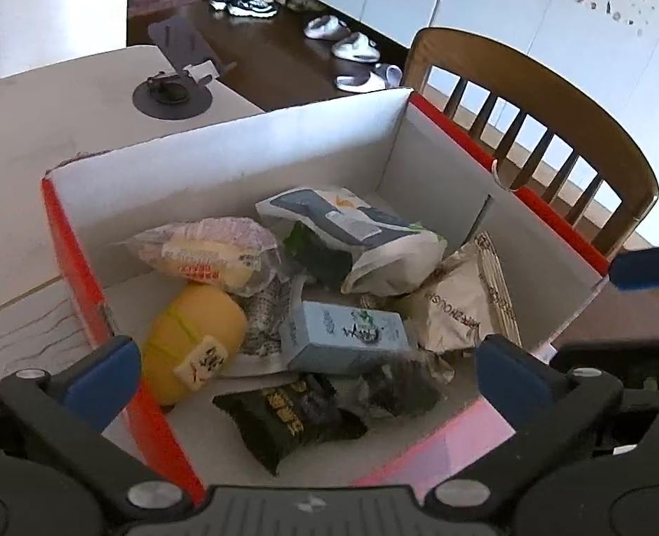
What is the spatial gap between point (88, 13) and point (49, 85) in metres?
0.815

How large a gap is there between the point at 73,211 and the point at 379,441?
0.734 feet

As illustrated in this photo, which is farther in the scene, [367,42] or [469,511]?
[367,42]

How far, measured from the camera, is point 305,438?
0.270 meters

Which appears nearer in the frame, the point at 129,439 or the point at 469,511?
the point at 469,511

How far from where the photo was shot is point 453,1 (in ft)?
5.857

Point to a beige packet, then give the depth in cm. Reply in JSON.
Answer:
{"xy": [462, 302], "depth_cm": 33.3}

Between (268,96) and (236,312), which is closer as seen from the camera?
(236,312)

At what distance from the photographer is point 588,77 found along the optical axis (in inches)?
62.35

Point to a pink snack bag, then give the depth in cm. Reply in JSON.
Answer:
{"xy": [210, 250], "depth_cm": 29.0}

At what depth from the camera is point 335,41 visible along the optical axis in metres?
2.320

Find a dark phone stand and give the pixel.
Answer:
(173, 85)

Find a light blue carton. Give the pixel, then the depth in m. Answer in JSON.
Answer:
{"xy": [350, 334], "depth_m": 0.307}

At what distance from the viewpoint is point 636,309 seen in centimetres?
159.7

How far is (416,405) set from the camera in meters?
0.303

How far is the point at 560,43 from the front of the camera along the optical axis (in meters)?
1.589

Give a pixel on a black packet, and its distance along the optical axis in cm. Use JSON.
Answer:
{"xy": [294, 414], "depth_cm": 27.2}

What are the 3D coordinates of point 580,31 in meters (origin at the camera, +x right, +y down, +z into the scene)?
(0.873, -0.787, 1.517)

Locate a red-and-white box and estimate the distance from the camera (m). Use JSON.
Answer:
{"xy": [245, 155], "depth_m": 0.331}

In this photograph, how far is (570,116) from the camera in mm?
686

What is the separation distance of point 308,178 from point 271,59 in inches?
76.74

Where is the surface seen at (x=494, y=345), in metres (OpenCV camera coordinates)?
(0.042, 0.020, 0.128)

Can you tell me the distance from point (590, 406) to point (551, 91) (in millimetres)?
731
